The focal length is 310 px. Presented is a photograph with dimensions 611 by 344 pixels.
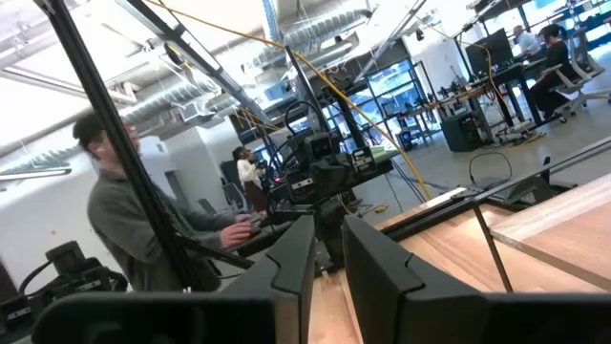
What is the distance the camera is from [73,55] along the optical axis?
701 millimetres

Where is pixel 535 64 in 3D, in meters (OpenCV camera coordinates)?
(3.005, -1.428, 3.999)

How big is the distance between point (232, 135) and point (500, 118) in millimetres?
4083

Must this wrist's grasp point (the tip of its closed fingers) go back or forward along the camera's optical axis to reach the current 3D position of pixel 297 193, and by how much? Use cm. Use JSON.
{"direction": "forward", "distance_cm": 48.1}

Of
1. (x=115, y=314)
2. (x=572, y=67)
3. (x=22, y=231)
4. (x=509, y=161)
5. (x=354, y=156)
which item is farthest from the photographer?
(x=22, y=231)

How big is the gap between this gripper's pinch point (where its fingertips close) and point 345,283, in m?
0.602

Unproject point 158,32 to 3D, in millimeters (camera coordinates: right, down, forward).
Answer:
(-1040, -1021, 2214)

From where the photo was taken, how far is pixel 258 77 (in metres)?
5.215

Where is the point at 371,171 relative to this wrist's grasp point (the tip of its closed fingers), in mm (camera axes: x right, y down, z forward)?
(129, -25, 527)

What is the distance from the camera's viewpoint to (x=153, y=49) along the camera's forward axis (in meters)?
3.899

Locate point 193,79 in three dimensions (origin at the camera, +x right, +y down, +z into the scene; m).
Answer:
(-1.670, -1.440, 4.715)

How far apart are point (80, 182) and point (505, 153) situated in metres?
5.948

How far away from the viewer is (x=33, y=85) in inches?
126.79

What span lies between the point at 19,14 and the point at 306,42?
140.03 inches

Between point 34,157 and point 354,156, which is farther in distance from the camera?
point 34,157

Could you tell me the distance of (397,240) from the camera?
29.63 inches

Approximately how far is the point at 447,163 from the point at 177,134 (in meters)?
4.163

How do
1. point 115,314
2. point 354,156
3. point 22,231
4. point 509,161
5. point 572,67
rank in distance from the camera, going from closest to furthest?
point 115,314
point 354,156
point 509,161
point 572,67
point 22,231

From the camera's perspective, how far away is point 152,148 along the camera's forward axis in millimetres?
4872

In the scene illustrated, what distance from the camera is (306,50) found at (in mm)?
5236

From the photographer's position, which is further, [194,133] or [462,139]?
[194,133]

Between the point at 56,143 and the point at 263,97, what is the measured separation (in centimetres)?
302.5

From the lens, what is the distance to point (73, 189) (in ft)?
15.142

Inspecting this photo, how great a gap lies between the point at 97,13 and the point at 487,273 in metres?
3.610

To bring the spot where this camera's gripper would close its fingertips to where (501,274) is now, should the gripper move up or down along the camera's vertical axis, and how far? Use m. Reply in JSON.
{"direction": "down", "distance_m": 0.087}

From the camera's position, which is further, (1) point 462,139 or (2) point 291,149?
(1) point 462,139

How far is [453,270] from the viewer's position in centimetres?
53.6
